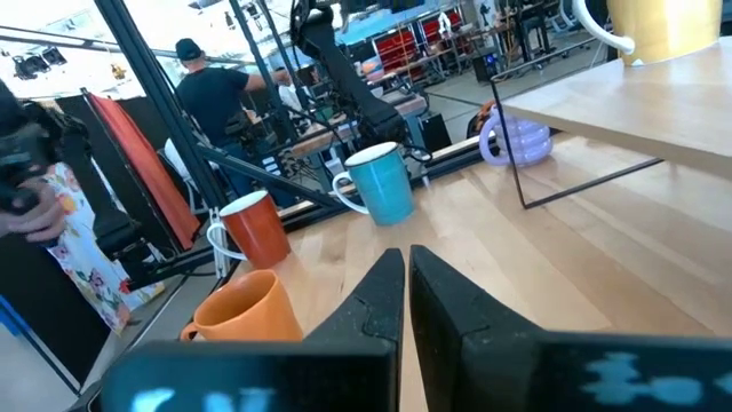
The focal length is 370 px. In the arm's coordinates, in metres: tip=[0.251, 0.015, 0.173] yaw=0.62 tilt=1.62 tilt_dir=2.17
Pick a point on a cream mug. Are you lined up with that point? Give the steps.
Cream mug: at (665, 29)
Where the gripper would land if lowered vertically: below the image
Error right in the image ≈ 0.300 m
Error up in the image ≈ 0.292 m
Image right, in the arm's axes = (cos(yaw), sin(yaw)) = (cos(0.62), sin(0.62)) = (0.814, 0.581)
Image up, in the arm's axes = (-sin(yaw), cos(yaw)) = (-0.581, 0.814)
Move = error right * image right + error up * image up = 0.300 * (0.814, 0.581) + 0.292 * (-0.581, 0.814) = (0.075, 0.412) m
Target = tip + move = (0.251, 0.015) + (0.075, 0.412) = (0.326, 0.427) m
Length of the move = sqrt(0.075^2 + 0.412^2) = 0.419 m
Lined up (within 0.02 m)? 0.419 >= 0.02, so no
